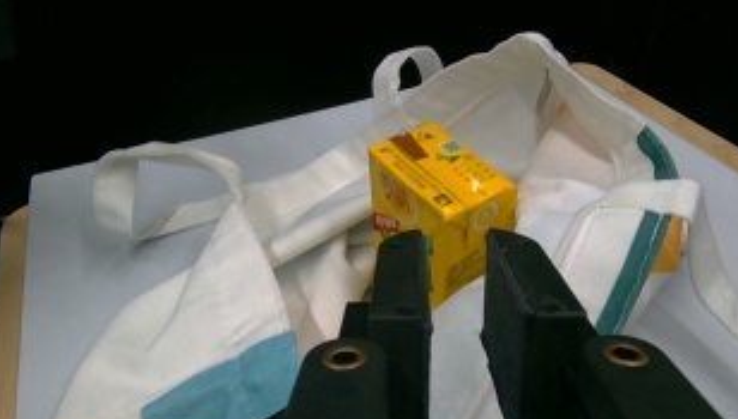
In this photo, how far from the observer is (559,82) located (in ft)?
0.872

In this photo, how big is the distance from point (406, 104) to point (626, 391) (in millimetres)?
285

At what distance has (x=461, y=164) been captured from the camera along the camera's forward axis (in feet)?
0.759

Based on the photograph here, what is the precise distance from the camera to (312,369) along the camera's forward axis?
0.066 metres

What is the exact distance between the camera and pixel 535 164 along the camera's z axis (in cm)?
28.9

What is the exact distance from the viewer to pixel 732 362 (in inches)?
10.46

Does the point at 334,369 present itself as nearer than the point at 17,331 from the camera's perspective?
Yes

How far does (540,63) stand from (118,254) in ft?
0.959

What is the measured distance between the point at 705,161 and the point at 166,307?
1.338 feet

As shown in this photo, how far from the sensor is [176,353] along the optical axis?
0.213 meters

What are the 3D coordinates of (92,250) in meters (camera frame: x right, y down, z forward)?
(-0.185, 0.028, 0.364)

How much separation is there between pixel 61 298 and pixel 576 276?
0.305 m

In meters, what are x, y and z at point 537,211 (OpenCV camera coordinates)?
(0.078, 0.001, 0.235)

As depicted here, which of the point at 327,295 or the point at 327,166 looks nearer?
the point at 327,295

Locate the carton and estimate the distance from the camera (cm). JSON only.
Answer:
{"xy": [439, 204], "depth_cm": 21.2}

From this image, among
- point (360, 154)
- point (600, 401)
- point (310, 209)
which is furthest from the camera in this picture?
point (360, 154)

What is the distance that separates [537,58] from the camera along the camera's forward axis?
0.278 m

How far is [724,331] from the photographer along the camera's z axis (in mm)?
281
